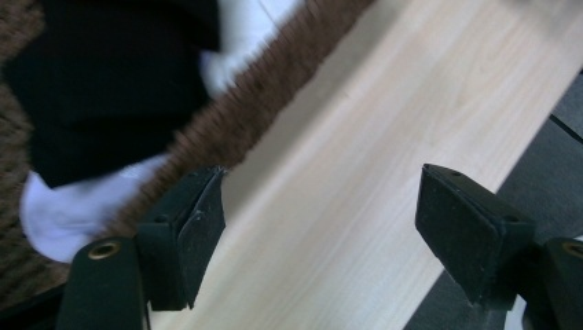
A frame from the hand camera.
Q: distance camera point (561, 92)
A: 26.2 cm.
Q: Tell me if point (228, 176) is nearer to the camera than 10 cm. Write 1 for yes and 0 for no.
A: 0
Q: Depth to point (410, 201), please.
A: 23.7 cm.
Q: Judging from the image, how far is point (410, 201) from point (146, 116)?
A: 19.8 cm.
Q: Quick one: depth of point (195, 151)?
A: 15.1 cm.
Q: Depth of point (399, 87) from the viewer?
A: 24.0 cm.
Q: Give me the range from the camera to point (223, 279).
A: 21.5 cm.
